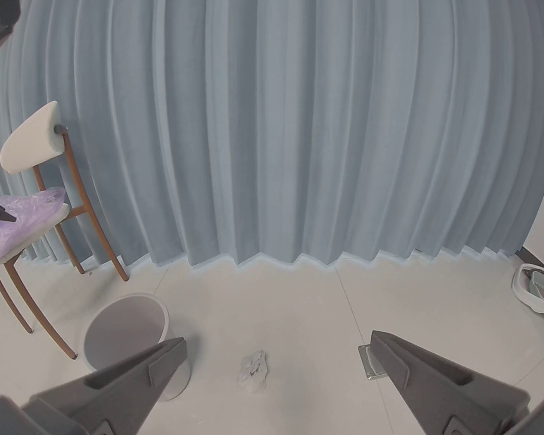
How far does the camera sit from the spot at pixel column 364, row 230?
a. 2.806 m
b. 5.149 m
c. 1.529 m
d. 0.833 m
d
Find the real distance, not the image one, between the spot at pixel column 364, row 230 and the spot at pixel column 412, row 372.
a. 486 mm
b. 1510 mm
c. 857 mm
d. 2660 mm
c
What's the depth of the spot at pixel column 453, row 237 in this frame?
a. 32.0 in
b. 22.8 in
a
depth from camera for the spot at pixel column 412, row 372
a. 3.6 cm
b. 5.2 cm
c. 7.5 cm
b
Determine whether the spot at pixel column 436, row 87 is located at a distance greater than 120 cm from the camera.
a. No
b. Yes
a
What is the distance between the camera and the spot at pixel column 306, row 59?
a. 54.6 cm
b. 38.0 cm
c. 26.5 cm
a
